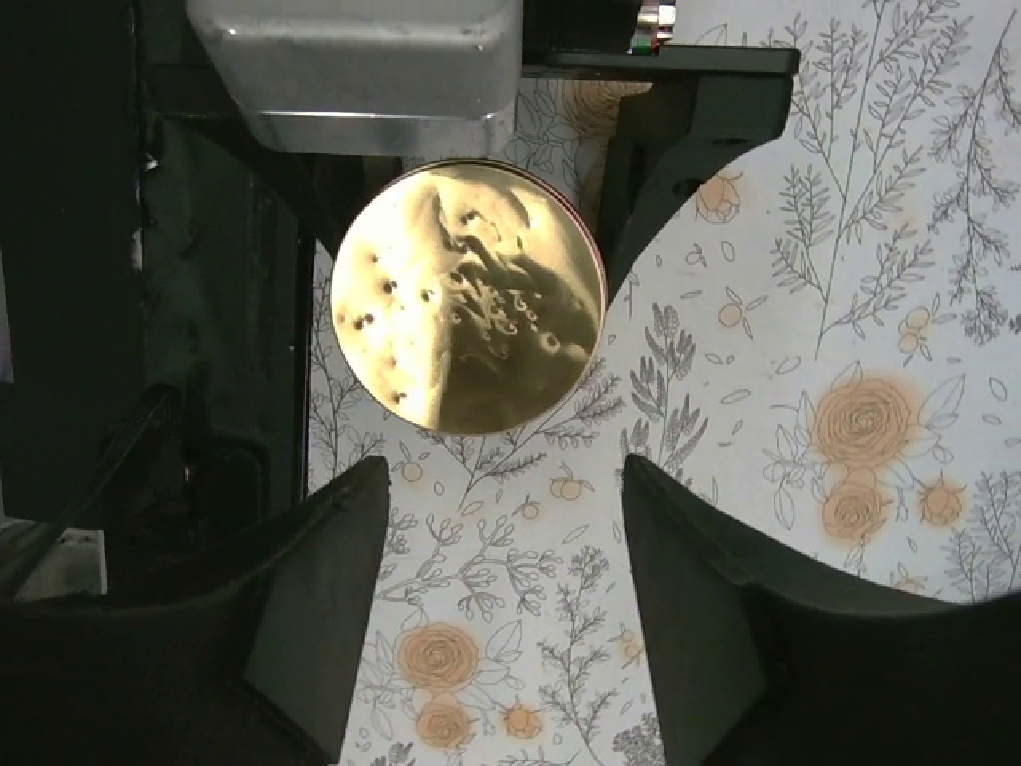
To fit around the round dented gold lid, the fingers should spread 82 millimetres.
